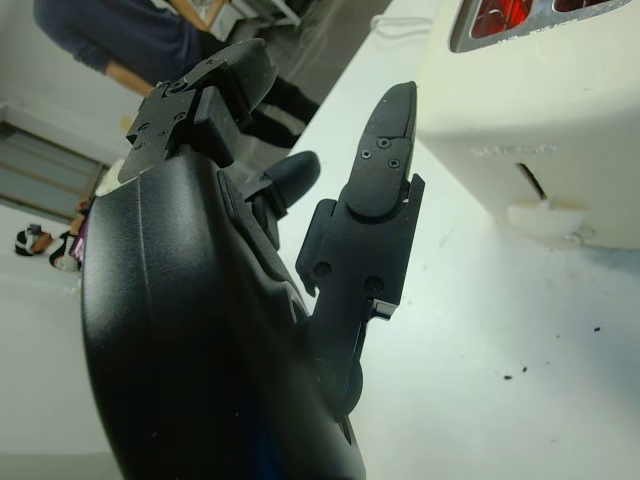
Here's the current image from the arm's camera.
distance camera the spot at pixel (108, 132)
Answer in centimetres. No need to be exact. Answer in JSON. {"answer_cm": 324}
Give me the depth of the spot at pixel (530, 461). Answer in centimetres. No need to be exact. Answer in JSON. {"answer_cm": 19}
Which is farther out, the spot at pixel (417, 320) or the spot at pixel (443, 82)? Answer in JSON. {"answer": "spot at pixel (417, 320)"}
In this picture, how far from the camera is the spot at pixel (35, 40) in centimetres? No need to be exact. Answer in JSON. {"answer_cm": 272}
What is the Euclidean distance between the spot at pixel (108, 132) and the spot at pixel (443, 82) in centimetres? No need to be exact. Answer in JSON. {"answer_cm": 397}
